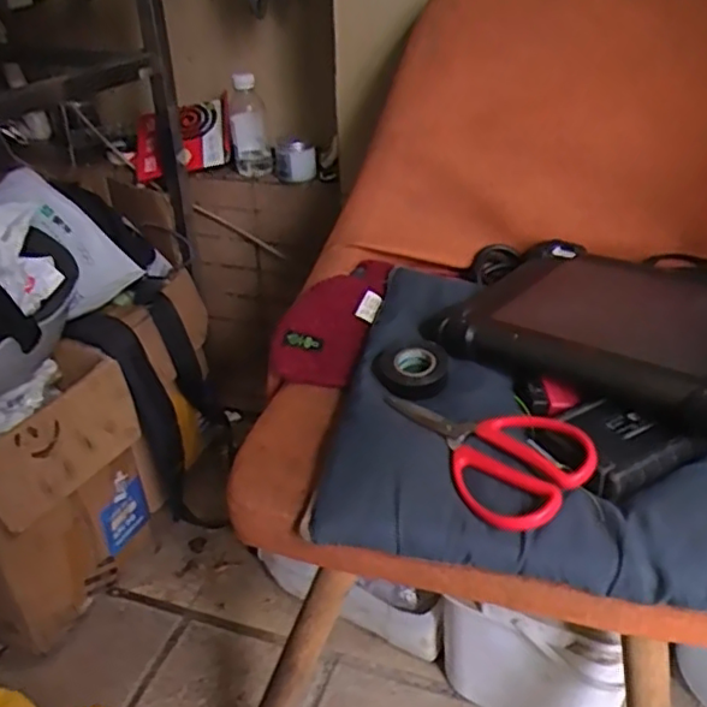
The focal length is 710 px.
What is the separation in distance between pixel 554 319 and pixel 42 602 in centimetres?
73.5

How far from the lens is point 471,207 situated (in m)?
0.812

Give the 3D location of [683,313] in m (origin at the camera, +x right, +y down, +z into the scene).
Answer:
(0.308, -0.038, 0.665)

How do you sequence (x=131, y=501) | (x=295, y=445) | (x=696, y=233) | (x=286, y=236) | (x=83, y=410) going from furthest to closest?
1. (x=286, y=236)
2. (x=131, y=501)
3. (x=83, y=410)
4. (x=696, y=233)
5. (x=295, y=445)

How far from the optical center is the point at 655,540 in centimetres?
48.4

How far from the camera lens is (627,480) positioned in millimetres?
526

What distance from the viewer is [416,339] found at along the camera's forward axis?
2.220 ft

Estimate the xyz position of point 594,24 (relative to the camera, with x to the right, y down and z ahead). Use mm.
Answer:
(259, -354, 766)

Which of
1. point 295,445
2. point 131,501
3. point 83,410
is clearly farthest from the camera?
point 131,501

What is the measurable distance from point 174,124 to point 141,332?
1.165 feet

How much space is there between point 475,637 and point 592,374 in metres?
0.350

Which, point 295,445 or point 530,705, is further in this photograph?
point 530,705

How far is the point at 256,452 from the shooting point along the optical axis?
625 mm

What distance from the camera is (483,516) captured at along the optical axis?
514mm

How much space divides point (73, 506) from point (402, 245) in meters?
0.533

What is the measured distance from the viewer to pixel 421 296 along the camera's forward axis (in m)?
0.744

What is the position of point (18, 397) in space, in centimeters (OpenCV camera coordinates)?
(-41.0, 5.4, 87.2)

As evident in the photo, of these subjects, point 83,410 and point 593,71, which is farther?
point 83,410

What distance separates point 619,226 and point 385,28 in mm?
449

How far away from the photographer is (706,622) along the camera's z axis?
1.603ft

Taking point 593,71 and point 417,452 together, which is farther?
point 593,71

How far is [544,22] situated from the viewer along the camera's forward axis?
78.2cm

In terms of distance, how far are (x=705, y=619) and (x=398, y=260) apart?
1.533ft
